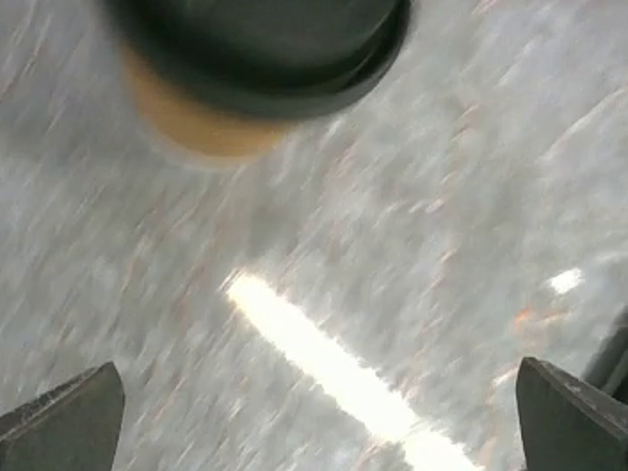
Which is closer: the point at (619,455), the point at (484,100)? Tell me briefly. Going with the point at (619,455).
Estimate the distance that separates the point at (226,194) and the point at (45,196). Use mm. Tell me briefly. Around 65 millimeters, point to point.
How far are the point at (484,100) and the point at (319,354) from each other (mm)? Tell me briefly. About 138 millimeters, straight-line.
